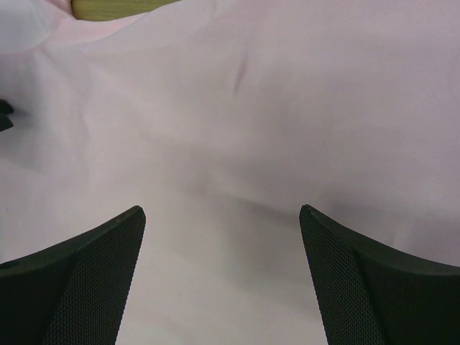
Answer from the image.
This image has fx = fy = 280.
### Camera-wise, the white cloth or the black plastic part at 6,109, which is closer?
The white cloth.

